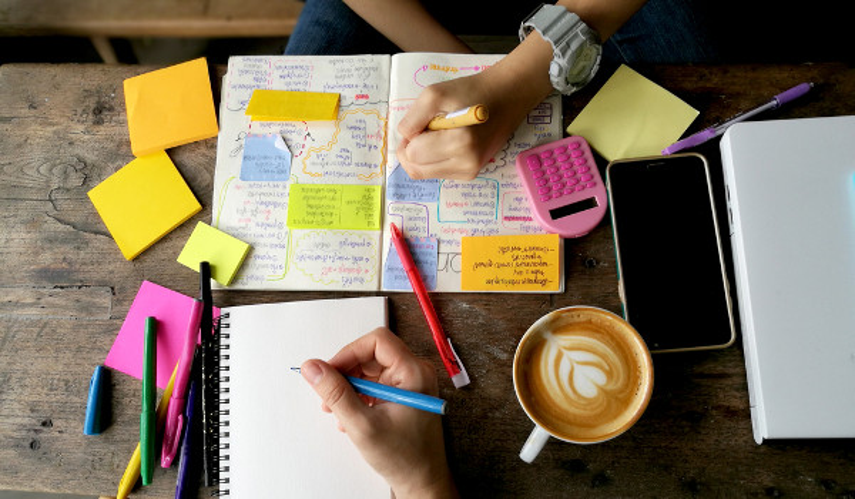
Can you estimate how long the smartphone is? 15.1 cm
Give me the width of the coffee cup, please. 10.1 cm
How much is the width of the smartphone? 8.1 cm
